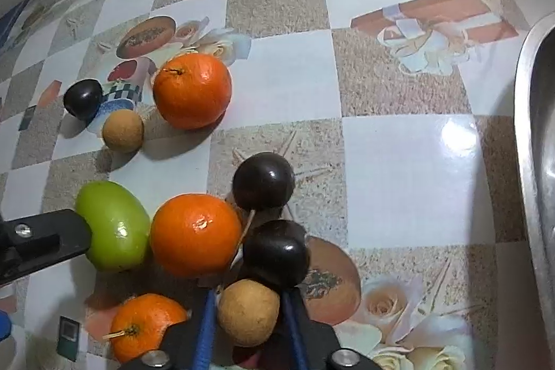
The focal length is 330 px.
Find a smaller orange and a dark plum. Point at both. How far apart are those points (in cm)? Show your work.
Smaller orange: at (145, 326), depth ≈ 11.8 cm
Dark plum: at (276, 253), depth ≈ 11.6 cm
Offset across the image ≈ 5.8 cm
Depth offset = 11.8 - 11.6 = 0.2 cm
Total distance = √(offset across the image² + depth offset²) = √(5.8² + 0.2²) = 5.8 cm
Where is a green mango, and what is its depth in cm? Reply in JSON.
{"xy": [113, 225], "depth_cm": 13.2}
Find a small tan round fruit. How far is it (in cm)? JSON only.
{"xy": [247, 312], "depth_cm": 11.2}
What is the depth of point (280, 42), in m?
0.167
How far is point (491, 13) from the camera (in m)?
0.126
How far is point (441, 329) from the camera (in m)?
0.107
